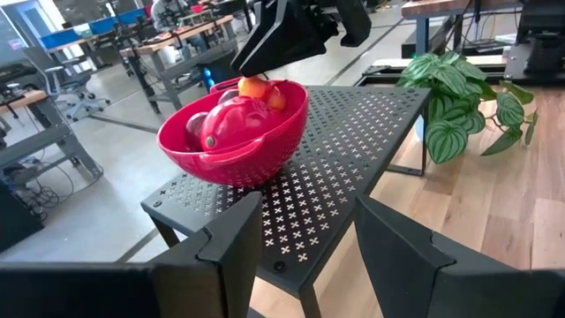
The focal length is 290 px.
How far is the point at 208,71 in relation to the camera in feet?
12.064

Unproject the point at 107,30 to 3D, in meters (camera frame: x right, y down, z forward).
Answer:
(-2.551, -1.889, 4.079)

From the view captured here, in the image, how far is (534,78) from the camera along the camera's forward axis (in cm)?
56.3

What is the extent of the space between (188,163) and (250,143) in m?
0.056

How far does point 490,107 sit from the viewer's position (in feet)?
1.397

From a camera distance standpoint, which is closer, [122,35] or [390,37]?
[122,35]

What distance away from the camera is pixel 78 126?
4.218 m

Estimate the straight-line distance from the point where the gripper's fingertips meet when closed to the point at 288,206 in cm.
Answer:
15.1

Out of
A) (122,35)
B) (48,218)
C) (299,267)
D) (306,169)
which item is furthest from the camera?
(122,35)

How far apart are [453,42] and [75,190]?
361.2cm

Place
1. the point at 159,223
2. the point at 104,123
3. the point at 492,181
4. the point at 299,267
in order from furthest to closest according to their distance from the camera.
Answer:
the point at 104,123, the point at 492,181, the point at 159,223, the point at 299,267

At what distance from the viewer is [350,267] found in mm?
345

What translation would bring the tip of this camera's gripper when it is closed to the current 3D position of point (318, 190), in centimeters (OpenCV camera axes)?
(2.1, 0.8, 15.6)

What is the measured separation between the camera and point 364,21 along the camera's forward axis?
0.738ft

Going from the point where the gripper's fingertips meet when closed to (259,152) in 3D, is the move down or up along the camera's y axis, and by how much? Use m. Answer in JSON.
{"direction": "up", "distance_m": 0.026}

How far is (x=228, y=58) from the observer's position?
151.95 inches

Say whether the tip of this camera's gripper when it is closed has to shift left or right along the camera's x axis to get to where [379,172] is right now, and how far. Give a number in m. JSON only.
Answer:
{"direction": "right", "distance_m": 0.079}

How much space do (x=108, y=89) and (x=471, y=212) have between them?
573.3 centimetres

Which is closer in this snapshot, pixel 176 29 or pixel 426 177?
pixel 426 177

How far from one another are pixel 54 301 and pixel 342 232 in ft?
0.688

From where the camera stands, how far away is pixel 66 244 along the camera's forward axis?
193.9 centimetres

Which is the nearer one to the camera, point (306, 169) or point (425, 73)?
point (306, 169)

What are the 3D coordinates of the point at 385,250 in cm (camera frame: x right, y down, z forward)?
(2.9, 2.5, 8.1)

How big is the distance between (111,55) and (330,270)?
5.971 metres

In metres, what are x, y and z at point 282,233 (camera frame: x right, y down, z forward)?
(-0.001, 0.058, 0.232)

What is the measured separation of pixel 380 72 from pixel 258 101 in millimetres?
635

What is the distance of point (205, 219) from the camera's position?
271 mm
